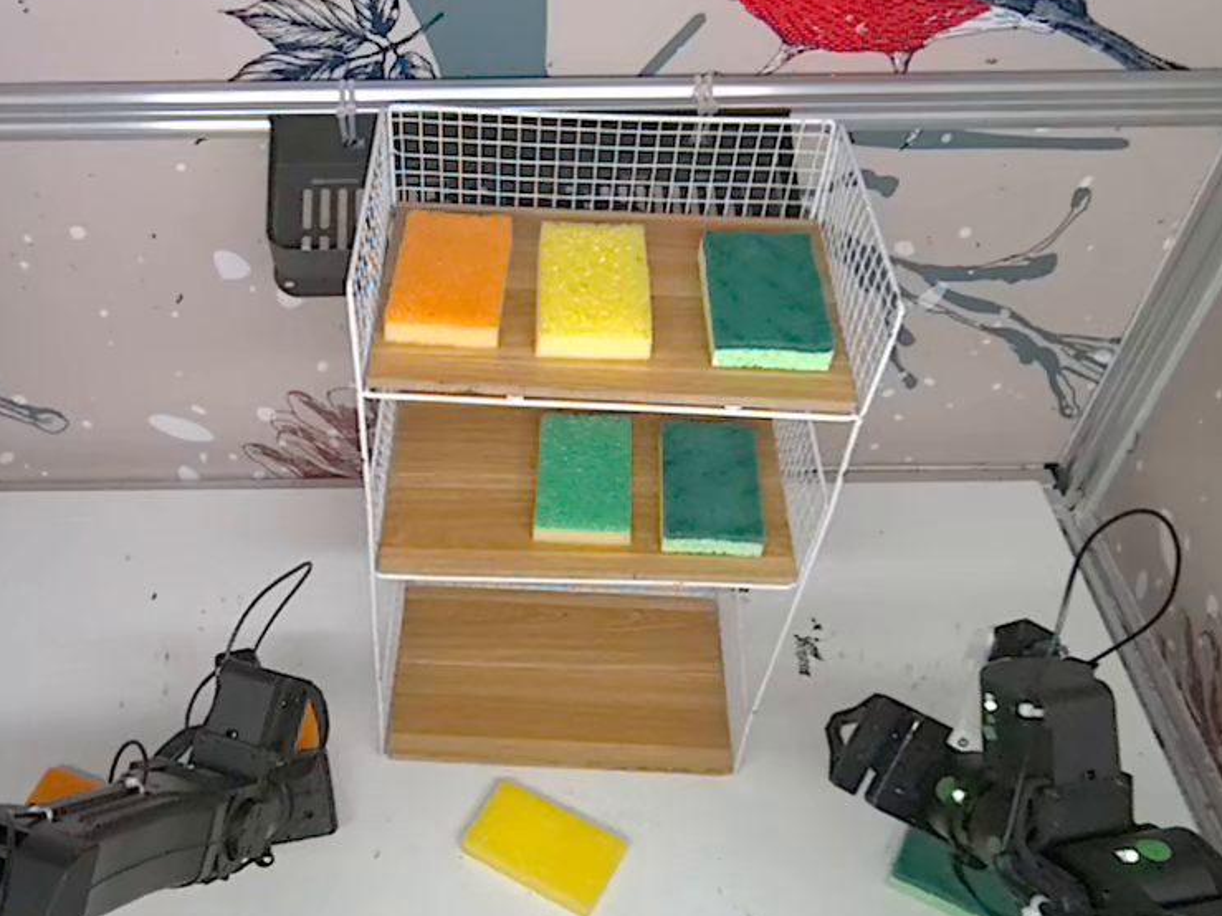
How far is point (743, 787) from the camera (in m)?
1.003
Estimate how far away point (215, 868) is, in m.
0.706
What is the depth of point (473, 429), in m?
0.921
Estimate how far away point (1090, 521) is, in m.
1.266
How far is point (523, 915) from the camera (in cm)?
93.7
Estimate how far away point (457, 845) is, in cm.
97.0
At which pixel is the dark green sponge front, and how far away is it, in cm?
(711, 477), 86.2 cm
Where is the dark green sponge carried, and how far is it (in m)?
(766, 305), 0.734 m
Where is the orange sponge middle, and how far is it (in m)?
(448, 285), 0.747 m
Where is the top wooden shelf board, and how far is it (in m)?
(678, 362), 0.727 m
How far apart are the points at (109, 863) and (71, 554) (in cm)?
65.2
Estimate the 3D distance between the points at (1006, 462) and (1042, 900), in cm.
78.7
